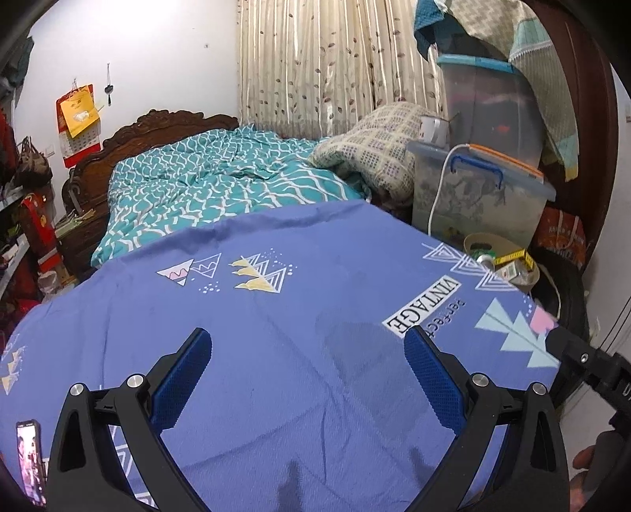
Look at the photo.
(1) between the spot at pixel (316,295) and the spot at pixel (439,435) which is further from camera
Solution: Checking the spot at pixel (316,295) against the spot at pixel (439,435), the farther from the camera turns out to be the spot at pixel (316,295).
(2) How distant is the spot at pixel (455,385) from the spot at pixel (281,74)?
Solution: The spot at pixel (455,385) lies at a distance from the spot at pixel (281,74) of about 217.8 cm.
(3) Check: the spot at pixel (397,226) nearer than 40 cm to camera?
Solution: no
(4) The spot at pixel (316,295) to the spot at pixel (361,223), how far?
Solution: As the crow flies, the spot at pixel (316,295) to the spot at pixel (361,223) is 27.1 cm.
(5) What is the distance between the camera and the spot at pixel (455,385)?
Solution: The z-distance from the camera to the spot at pixel (455,385) is 6.5 cm.
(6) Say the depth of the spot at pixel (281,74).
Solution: In camera coordinates, the spot at pixel (281,74) has a depth of 151.6 cm.
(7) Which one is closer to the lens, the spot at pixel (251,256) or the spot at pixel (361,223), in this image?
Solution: From the camera's viewpoint, the closer of the spot at pixel (251,256) and the spot at pixel (361,223) is the spot at pixel (251,256).
